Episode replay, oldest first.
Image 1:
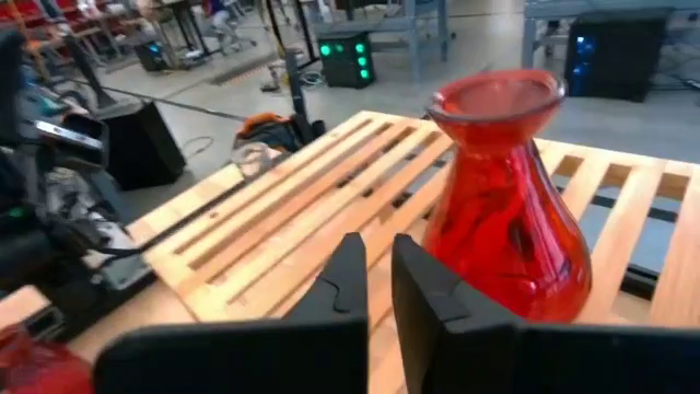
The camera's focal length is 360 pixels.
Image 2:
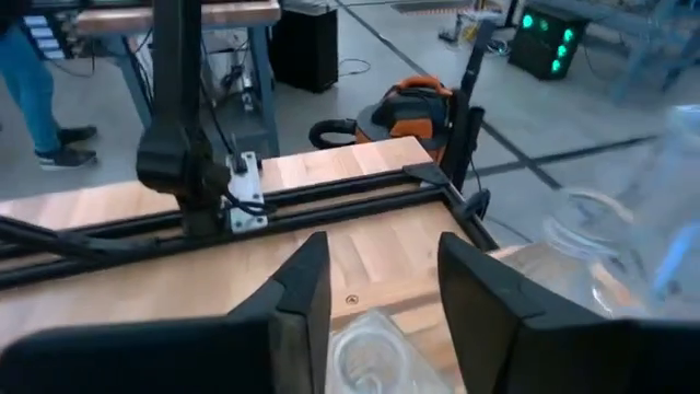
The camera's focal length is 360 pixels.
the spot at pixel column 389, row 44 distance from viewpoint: 3.46 meters.
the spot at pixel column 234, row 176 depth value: 0.59 meters.
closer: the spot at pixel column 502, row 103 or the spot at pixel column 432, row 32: The spot at pixel column 502, row 103.
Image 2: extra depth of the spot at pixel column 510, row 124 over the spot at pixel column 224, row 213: 1.90 meters.
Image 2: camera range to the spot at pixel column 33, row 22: 1.35 meters.
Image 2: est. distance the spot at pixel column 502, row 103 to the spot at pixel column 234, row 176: 2.53 meters.
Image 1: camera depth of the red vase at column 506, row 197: 0.13 meters.
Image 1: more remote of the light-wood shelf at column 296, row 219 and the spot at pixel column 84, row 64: The spot at pixel column 84, row 64.
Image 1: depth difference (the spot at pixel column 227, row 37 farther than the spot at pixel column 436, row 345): 5.33 meters.
